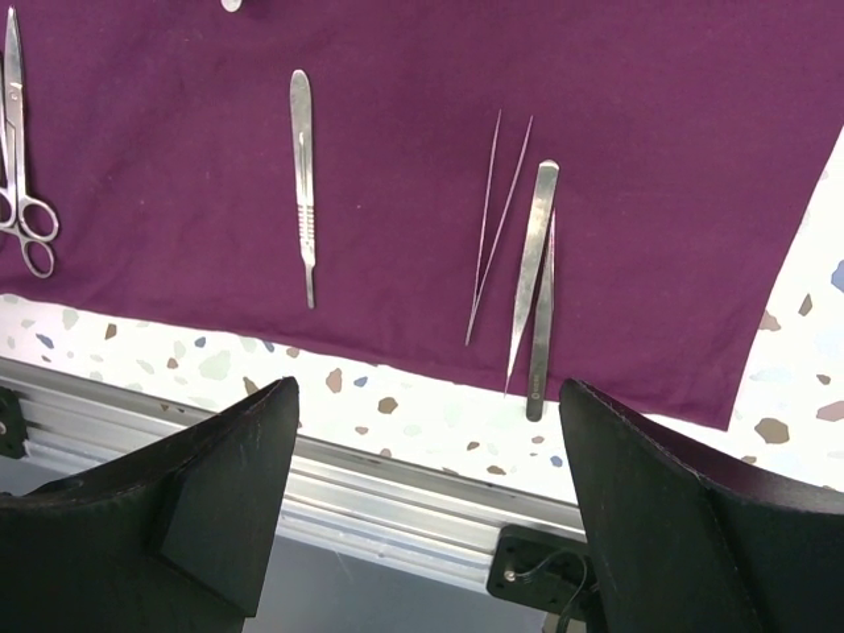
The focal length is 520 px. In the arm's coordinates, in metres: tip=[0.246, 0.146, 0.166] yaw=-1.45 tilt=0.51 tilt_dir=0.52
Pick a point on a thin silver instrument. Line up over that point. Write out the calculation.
Thin silver instrument: at (300, 86)
Spot straight below the gripper: (490, 249)
Gap right in the picture ~ -0.104 m
Gap up in the picture ~ 0.083 m
Picture right, in the arm's axes = (cos(yaw), sin(yaw)) = (cos(-1.45), sin(-1.45)) = (0.121, -0.993)
Picture up, in the arm's axes = (-sin(yaw), cos(yaw)) = (0.993, 0.121)
Move = gap right * picture right + gap up * picture up = -0.104 * (0.121, -0.993) + 0.083 * (0.993, 0.121) = (0.070, 0.113) m
Target = tip + move = (0.246, 0.146) + (0.070, 0.113) = (0.316, 0.259) m
Length of the move = sqrt(0.070**2 + 0.113**2) = 0.133 m
Already lined up (within 0.02 m)? 0.133 >= 0.02, so no
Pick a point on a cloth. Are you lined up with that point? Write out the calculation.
Cloth: at (690, 118)
Spot straight below the gripper: (490, 249)
Gap right in the picture ~ 0.091 m
Gap up in the picture ~ 0.070 m
Picture right, in the arm's axes = (cos(yaw), sin(yaw)) = (cos(-1.45), sin(-1.45)) = (0.121, -0.993)
Picture up, in the arm's axes = (-sin(yaw), cos(yaw)) = (0.993, 0.121)
Move = gap right * picture right + gap up * picture up = 0.091 * (0.121, -0.993) + 0.070 * (0.993, 0.121) = (0.081, -0.082) m
Target = tip + move = (0.246, 0.146) + (0.081, -0.082) = (0.327, 0.064) m
Length of the move = sqrt(0.081**2 + (-0.082)**2) = 0.115 m
Lined up (within 0.02 m)? 0.115 >= 0.02, so no
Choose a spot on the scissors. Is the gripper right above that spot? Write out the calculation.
Scissors: at (21, 205)
Spot straight below the gripper: (490, 249)
Gap right in the picture ~ -0.308 m
Gap up in the picture ~ 0.014 m
Picture right, in the arm's axes = (cos(yaw), sin(yaw)) = (cos(-1.45), sin(-1.45)) = (0.121, -0.993)
Picture up, in the arm's axes = (-sin(yaw), cos(yaw)) = (0.993, 0.121)
Move = gap right * picture right + gap up * picture up = -0.308 * (0.121, -0.993) + 0.014 * (0.993, 0.121) = (-0.023, 0.308) m
Target = tip + move = (0.246, 0.146) + (-0.023, 0.308) = (0.223, 0.454) m
Length of the move = sqrt((-0.023)**2 + 0.308**2) = 0.309 m
Lined up (within 0.02 m)? 0.309 >= 0.02, so no
